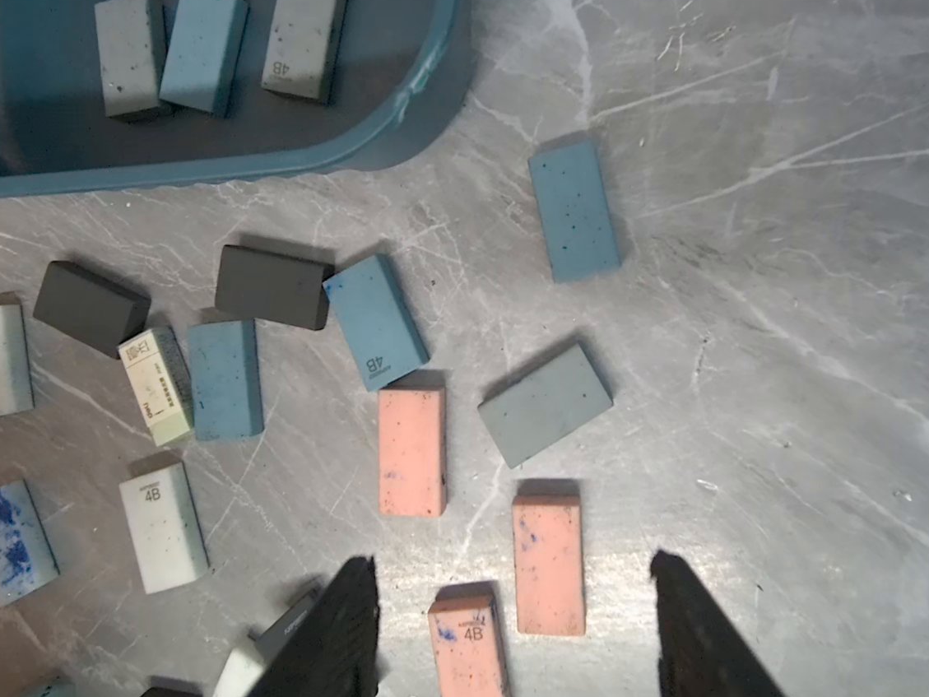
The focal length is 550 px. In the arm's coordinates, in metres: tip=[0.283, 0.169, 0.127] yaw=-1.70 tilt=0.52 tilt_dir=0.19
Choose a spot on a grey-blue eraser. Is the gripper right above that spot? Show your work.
Grey-blue eraser: pixel (558, 398)
Where the gripper would land: (571, 431)
Offset right in the picture ≈ -0.006 m
Offset up in the picture ≈ 0.011 m
Picture right, in the arm's axes = (cos(yaw), sin(yaw)) = (cos(-1.70), sin(-1.70)) = (-0.129, -0.992)
Picture up, in the arm's axes = (-sin(yaw), cos(yaw)) = (0.992, -0.129)
Move = offset right · picture right + offset up · picture up = -0.006 · (-0.129, -0.992) + 0.011 · (0.992, -0.129) = (0.012, 0.005) m
Goal = tip + move = (0.283, 0.169) + (0.012, 0.005) = (0.295, 0.174) m
Length of the move = √(0.012² + 0.005²) = 0.013 m
Lined up (within 0.02 m)? 0.013 < 0.02, so yes
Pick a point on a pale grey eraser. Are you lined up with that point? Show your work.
Pale grey eraser: pixel (305, 25)
Where the gripper would land: (571, 431)
Offset right in the picture ≈ -0.102 m
Offset up in the picture ≈ 0.143 m
Picture right, in the arm's axes = (cos(yaw), sin(yaw)) = (cos(-1.70), sin(-1.70)) = (-0.129, -0.992)
Picture up, in the arm's axes = (-sin(yaw), cos(yaw)) = (0.992, -0.129)
Move = offset right · picture right + offset up · picture up = -0.102 · (-0.129, -0.992) + 0.143 · (0.992, -0.129) = (0.155, 0.083) m
Goal = tip + move = (0.283, 0.169) + (0.155, 0.083) = (0.438, 0.252) m
Length of the move = √(0.155² + 0.083²) = 0.176 m
Lined up (within 0.02 m)? 0.176 ≥ 0.02, so no
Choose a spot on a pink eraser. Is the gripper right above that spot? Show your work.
Pink eraser: pixel (410, 409)
Where the gripper would land: (571, 431)
Offset right in the picture ≈ -0.061 m
Offset up in the picture ≈ 0.005 m
Picture right, in the arm's axes = (cos(yaw), sin(yaw)) = (cos(-1.70), sin(-1.70)) = (-0.129, -0.992)
Picture up, in the arm's axes = (-sin(yaw), cos(yaw)) = (0.992, -0.129)
Move = offset right · picture right + offset up · picture up = -0.061 · (-0.129, -0.992) + 0.005 · (0.992, -0.129) = (0.013, 0.060) m
Goal = tip + move = (0.283, 0.169) + (0.013, 0.060) = (0.296, 0.229) m
Length of the move = √(0.013² + 0.060²) = 0.061 m
Lined up (within 0.02 m)? 0.061 ≥ 0.02, so no
